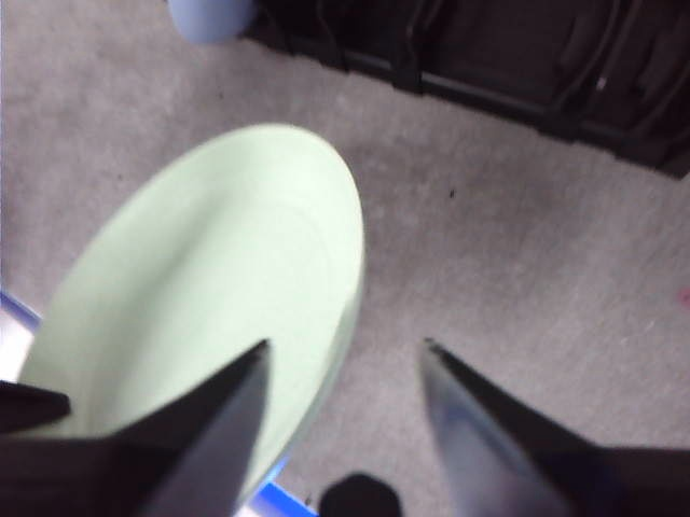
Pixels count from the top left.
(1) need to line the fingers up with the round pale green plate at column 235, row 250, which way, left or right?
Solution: Easy: left.
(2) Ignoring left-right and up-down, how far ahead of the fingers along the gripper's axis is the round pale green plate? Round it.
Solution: 15 cm forward.
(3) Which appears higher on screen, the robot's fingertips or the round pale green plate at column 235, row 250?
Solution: The round pale green plate at column 235, row 250 is higher in the photo.
